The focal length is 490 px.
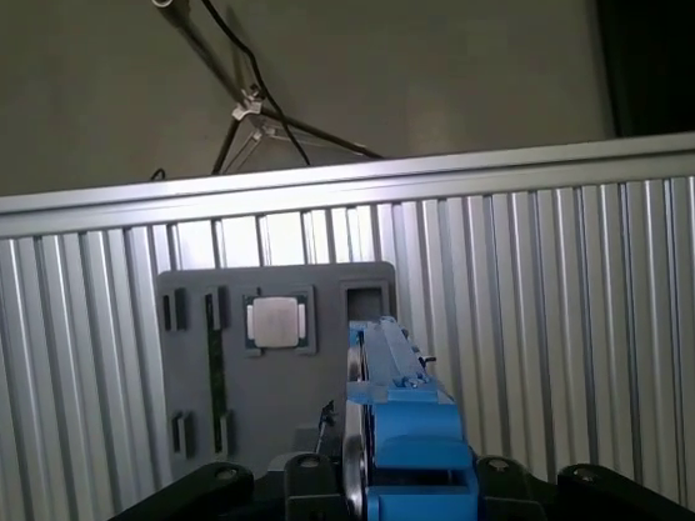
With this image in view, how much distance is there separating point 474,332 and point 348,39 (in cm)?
99.1

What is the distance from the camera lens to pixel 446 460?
9.9 cm

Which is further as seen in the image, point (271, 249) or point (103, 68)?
point (103, 68)

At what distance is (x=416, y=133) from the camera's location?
1.204 meters

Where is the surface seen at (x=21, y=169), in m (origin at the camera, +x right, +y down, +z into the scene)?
(-0.805, -0.225, 1.210)

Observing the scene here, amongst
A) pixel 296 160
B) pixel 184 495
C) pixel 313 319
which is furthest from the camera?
pixel 296 160

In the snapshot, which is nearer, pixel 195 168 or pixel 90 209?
pixel 90 209

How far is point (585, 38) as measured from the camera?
1.218 meters

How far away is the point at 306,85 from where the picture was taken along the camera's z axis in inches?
47.43

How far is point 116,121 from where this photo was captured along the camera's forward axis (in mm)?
1211

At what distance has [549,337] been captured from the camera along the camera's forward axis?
43.2cm

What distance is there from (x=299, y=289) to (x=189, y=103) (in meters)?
0.957

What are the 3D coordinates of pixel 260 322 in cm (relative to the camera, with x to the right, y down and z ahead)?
(-7.3, 5.3, 41.2)

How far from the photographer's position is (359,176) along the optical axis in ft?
1.407

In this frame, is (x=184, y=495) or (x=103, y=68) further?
(x=103, y=68)

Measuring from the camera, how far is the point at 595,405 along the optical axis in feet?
1.428

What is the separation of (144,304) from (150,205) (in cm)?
8.7

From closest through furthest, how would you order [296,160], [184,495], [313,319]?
[184,495], [313,319], [296,160]

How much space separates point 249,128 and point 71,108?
0.474m

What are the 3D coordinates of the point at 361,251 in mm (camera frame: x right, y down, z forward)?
(13, -7, 431)

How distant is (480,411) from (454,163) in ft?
0.730

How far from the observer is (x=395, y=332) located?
187 mm

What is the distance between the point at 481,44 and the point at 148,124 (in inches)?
33.27
